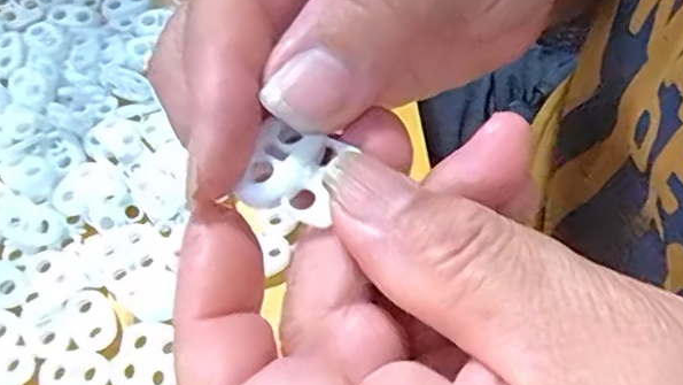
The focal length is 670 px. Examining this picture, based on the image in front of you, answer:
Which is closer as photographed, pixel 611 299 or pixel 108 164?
pixel 611 299

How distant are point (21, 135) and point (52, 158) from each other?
0.01 m

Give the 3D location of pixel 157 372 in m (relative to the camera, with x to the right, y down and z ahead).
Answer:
(-0.063, 0.063, 0.242)

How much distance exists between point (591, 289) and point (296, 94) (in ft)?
0.21

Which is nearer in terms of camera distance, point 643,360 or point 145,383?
point 643,360

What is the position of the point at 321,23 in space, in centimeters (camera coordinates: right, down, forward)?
(-0.4, -3.3, 13.2)

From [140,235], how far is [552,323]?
0.635 ft

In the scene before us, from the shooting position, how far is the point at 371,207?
12.3 centimetres

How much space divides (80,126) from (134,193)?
0.126 feet

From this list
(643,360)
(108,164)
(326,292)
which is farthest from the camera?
(108,164)

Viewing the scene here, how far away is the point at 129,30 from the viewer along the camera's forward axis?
12.05 inches

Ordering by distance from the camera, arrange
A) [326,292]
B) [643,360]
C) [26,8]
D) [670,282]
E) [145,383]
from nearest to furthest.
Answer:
[643,360]
[326,292]
[670,282]
[145,383]
[26,8]

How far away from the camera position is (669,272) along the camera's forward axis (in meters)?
0.18

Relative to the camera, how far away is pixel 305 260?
13.2cm

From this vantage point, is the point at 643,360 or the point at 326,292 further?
the point at 326,292

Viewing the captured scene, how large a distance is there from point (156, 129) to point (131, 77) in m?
0.03

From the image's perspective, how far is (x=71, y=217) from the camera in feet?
0.87

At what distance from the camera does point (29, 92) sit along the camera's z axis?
28.7 cm

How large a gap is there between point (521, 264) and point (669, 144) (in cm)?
10.3

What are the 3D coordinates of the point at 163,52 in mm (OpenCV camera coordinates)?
(-40, -32, 155)

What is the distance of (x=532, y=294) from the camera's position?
0.348 ft

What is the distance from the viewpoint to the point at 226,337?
0.381 feet

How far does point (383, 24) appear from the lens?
0.13m
